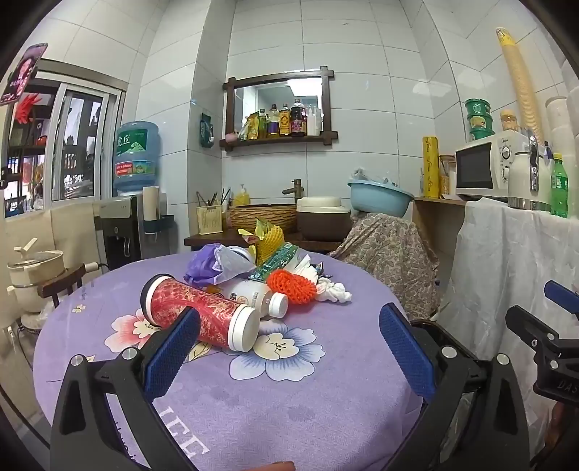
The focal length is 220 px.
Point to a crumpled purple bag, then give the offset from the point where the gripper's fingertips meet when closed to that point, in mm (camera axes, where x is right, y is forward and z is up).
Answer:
(208, 266), offset (-135, 217, -4)

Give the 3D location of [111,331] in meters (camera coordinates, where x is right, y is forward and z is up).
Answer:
(-0.305, 0.265, -0.150)

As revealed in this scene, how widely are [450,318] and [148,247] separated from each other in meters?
1.396

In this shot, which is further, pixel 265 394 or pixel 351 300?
pixel 351 300

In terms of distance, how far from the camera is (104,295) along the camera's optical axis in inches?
14.83

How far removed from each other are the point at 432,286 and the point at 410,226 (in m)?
0.323

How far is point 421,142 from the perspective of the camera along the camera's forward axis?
1163 millimetres

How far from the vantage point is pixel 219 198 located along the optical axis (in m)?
1.438

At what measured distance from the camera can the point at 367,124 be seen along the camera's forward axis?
1.212 m

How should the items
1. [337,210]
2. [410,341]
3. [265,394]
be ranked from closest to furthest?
[410,341] < [265,394] < [337,210]

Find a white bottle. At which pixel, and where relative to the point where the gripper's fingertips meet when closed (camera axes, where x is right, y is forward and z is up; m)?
(259, 299), offset (-0.049, 0.207, -0.052)

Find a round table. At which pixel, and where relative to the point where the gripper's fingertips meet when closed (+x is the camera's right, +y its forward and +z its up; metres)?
(290, 417), offset (0.000, 0.039, -0.135)

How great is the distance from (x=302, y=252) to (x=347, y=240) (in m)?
0.296

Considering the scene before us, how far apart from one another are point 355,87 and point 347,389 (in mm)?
1576

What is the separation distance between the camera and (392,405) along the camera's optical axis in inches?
6.70

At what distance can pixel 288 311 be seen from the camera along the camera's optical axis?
1.252ft

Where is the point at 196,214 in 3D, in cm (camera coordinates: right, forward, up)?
(-53.9, 118.5, 16.7)

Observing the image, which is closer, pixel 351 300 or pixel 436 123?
pixel 351 300

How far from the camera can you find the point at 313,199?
92.3cm

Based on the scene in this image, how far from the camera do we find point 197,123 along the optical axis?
1083 millimetres

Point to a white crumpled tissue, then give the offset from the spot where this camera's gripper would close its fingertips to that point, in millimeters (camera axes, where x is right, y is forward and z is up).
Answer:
(335, 294), offset (81, 258, -56)

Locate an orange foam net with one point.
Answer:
[291,286]
